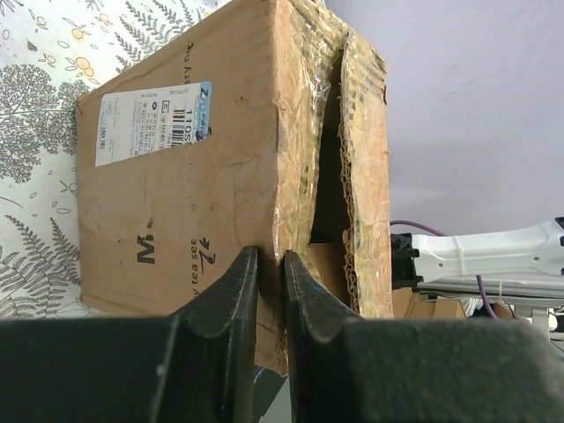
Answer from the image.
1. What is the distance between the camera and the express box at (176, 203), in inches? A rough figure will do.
7
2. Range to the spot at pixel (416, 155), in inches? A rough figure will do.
30
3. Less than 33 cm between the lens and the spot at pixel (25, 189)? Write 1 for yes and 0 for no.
1
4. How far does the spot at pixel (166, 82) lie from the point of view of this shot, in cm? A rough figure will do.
18
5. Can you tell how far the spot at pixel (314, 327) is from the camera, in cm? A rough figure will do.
7
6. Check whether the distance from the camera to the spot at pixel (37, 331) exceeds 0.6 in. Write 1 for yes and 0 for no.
1
